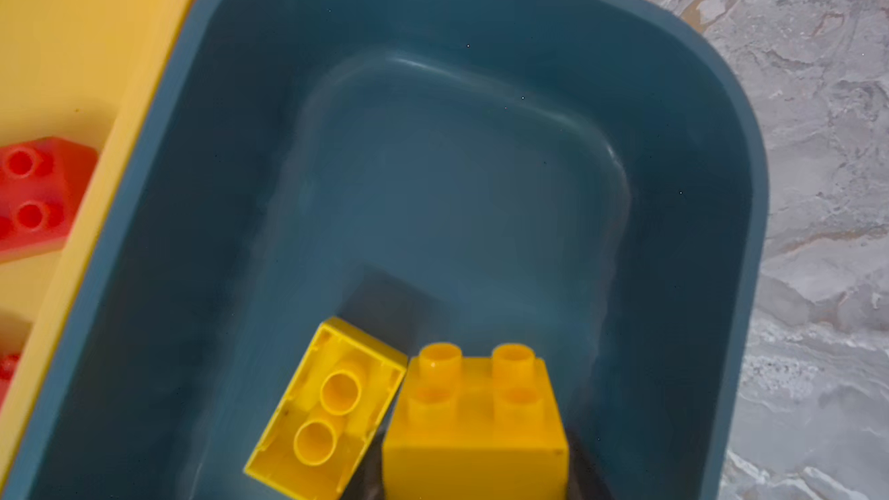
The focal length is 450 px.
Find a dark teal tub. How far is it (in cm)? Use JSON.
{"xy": [446, 147], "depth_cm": 18.1}
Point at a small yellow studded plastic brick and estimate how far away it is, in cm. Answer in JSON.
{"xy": [473, 449], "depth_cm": 7.6}
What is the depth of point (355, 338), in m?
0.15
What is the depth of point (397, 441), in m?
0.08
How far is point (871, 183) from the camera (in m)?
0.21
